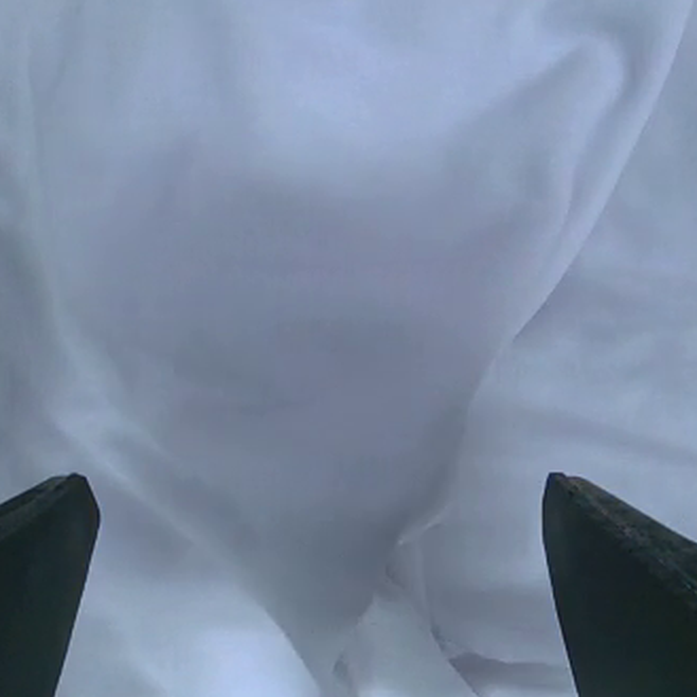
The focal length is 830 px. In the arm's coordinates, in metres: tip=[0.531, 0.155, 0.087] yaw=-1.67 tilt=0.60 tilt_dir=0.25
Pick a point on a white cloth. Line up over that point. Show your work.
White cloth: pixel (373, 202)
Going straight down, the gripper lands at: (366, 412)
Error right in the image ≈ 0.003 m
Error up in the image ≈ 0.048 m
Image right, in the arm's axes = (cos(yaw), sin(yaw)) = (cos(-1.67), sin(-1.67)) = (-0.099, -0.995)
Image up, in the arm's axes = (-sin(yaw), cos(yaw)) = (0.995, -0.099)
Move = error right × image right + error up × image up = 0.003 × (-0.099, -0.995) + 0.048 × (0.995, -0.099) = (0.047, -0.008) m
New position = tip + move = (0.531, 0.155) + (0.047, -0.008) = (0.578, 0.147) m
Length of the move = √(0.047² + (-0.008)²) = 0.048 m
Lined up already (within 0.02 m)? 0.048 ≥ 0.02, so no
